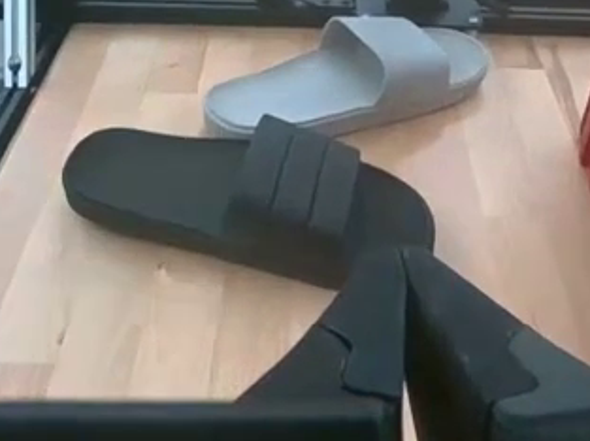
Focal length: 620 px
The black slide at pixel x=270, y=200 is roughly 0.101 m across.
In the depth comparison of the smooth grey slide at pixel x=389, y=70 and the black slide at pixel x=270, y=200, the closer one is the black slide.
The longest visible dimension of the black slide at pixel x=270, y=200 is 0.266 m.
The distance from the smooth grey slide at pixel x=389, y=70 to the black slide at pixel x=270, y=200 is 0.169 m.
